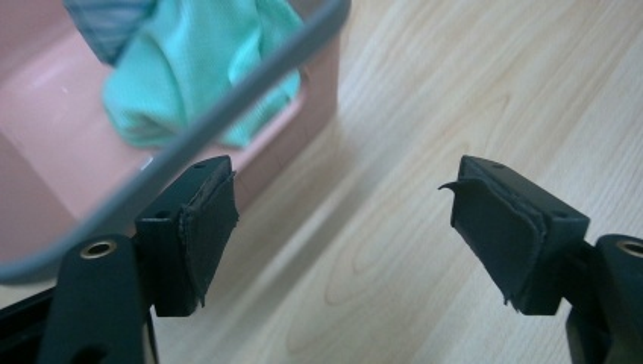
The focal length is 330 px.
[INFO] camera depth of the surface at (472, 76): 0.226 meters
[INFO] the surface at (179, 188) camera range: 0.083 meters
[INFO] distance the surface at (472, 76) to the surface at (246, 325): 0.213 meters
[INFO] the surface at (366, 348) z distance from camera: 0.162 meters
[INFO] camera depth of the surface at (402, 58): 0.237 meters
